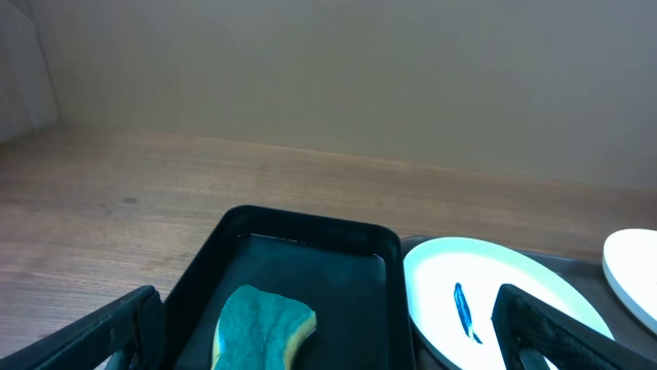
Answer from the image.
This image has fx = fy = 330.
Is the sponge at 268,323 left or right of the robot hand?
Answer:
left
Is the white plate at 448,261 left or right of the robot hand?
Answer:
right
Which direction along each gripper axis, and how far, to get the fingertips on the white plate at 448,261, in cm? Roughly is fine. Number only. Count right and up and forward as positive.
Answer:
(13, -17, 22)
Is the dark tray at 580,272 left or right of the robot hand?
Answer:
right
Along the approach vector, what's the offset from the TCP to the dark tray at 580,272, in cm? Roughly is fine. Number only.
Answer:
23
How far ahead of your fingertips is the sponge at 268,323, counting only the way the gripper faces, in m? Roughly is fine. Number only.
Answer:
0.11
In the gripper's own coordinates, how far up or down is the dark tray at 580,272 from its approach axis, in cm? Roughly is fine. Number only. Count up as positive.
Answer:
-19
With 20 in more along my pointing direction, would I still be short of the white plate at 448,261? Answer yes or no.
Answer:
No
